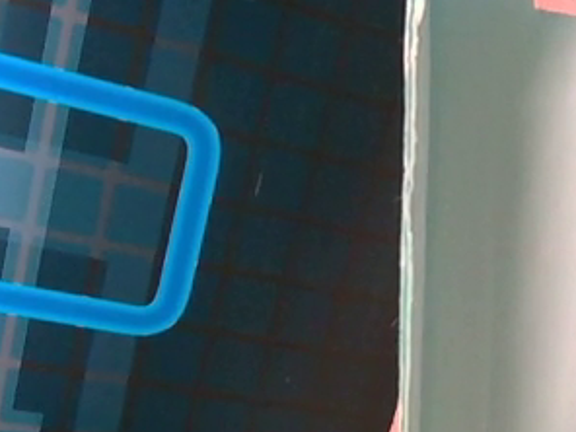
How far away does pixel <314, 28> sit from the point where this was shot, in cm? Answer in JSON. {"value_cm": 43.1}
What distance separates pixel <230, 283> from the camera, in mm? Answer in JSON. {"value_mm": 445}
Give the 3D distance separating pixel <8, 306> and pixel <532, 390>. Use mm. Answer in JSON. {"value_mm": 370}
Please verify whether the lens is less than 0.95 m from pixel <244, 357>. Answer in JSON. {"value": true}
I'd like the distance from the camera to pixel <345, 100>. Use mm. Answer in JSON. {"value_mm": 439}
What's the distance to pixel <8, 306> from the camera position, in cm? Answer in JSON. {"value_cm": 43.0}
